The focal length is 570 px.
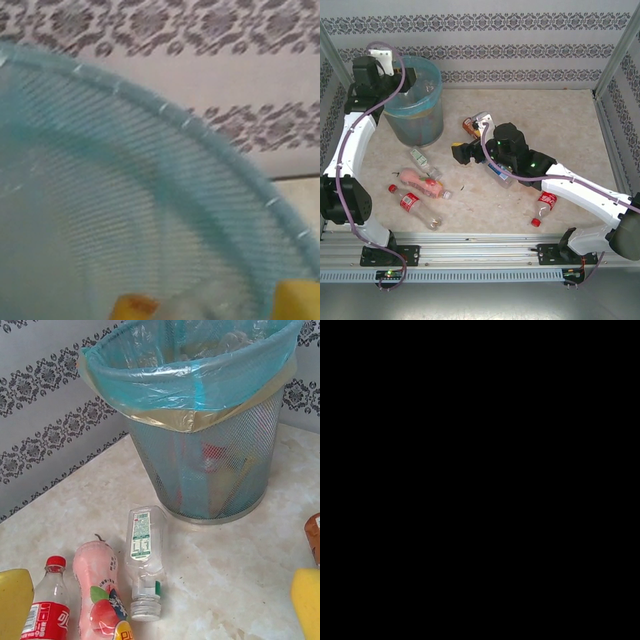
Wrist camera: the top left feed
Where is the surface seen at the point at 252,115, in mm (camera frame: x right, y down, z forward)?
(88, -44, 551)

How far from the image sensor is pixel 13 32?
0.384m

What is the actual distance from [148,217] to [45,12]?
0.193m

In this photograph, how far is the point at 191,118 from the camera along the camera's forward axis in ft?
0.778

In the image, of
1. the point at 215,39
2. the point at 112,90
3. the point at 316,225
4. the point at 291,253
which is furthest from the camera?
the point at 316,225

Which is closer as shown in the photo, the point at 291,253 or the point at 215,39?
the point at 291,253

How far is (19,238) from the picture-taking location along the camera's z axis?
10.82 inches

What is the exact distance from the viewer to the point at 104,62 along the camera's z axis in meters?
0.435

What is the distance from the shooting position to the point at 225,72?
491 mm

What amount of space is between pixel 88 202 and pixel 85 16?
18.0 centimetres

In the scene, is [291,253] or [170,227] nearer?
[291,253]

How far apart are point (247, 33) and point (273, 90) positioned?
0.289 ft

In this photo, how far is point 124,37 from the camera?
0.421 meters

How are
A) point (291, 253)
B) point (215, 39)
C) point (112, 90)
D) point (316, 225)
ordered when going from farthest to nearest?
point (316, 225) > point (215, 39) > point (112, 90) > point (291, 253)

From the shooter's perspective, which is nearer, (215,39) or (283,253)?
(283,253)

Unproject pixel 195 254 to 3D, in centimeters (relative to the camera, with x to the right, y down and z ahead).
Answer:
(1.5, 4.0, 24.7)

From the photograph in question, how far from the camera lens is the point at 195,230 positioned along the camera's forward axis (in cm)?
24.5

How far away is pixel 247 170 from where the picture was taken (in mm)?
228

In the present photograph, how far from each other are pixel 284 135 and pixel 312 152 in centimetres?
6.1

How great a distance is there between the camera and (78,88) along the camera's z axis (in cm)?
24.4

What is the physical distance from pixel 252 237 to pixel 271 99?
33.4 centimetres

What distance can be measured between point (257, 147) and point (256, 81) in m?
0.103

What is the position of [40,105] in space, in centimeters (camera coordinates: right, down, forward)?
(-5.3, -2.4, 24.9)
